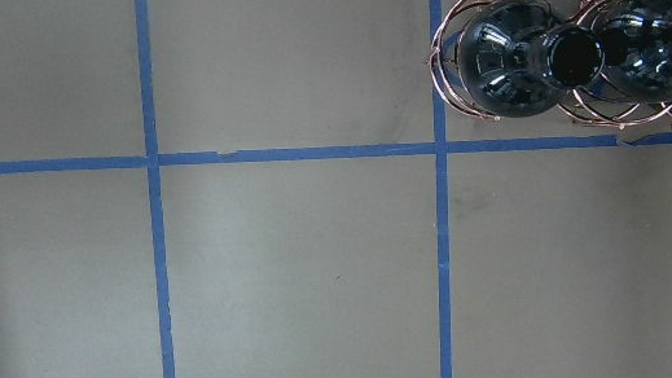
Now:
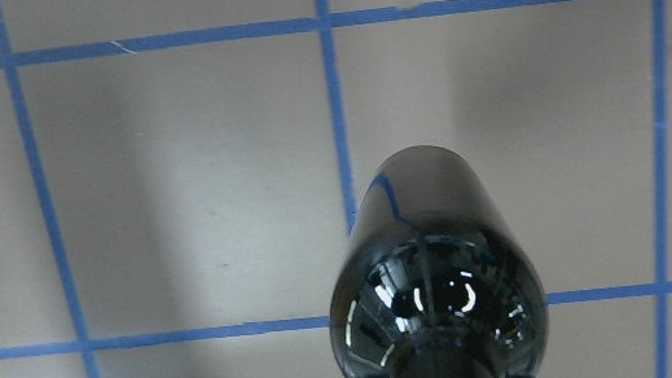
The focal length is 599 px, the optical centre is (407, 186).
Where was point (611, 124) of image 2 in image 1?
[403, 263]
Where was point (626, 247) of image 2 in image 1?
[417, 374]
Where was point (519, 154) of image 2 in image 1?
[322, 284]
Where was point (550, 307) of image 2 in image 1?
out of view
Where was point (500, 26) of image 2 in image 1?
[306, 174]
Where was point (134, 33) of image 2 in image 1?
out of view
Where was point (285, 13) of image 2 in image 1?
[118, 150]
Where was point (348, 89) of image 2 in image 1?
[170, 219]
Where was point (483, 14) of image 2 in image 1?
[292, 163]
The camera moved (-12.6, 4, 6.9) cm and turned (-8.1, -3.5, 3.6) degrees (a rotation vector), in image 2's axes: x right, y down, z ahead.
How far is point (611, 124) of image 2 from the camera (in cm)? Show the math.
Same point in image 1: (403, 263)
Lens distortion: small
Without the rotation = (403, 263) rotated by (8.1, 3.5, -3.6) degrees = (442, 177)
Shift in x = 442 - 611 = -169 px
Pixels from centre = 442 - 407 = 35 px
Depth = (focal length * move right - pixels from centre * move ahead) / shift = (599 * (-12.6) - 35 * 6.9) / (-169) = (-7547.4 - 241.5) / (-169) = -7788.9 / (-169) = 46.1 cm
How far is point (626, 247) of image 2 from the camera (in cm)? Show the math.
Same point in image 1: (417, 374)
Lens distortion: small
Without the rotation = (417, 374) rotated by (8.1, 3.5, -3.6) degrees = (462, 283)
Shift in x = 462 - 626 = -164 px
Pixels from centre = 462 - 407 = 55 px
Depth = (focal length * move right - pixels from centre * move ahead) / shift = (599 * (-12.6) - 55 * 6.9) / (-164) = (-7547.4 - 379.5) / (-164) = -7926.9 / (-164) = 48.3 cm
